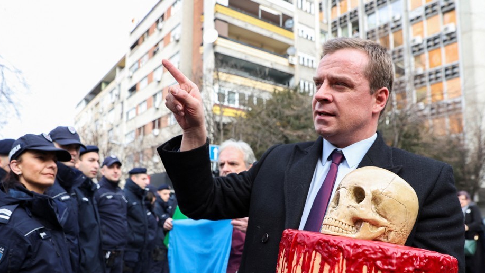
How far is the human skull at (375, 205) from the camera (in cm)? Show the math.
Edges: (331, 197), (418, 210)
Physical span ≈ 28.6 cm
Span in pixels = √((418 − 331)² + (210 − 197)²) = 88 px
Focal length ≈ 370 px
Depth = focal length × physical span ÷ span in pixels = 370 × 28.6 ÷ 88 = 120.2 cm
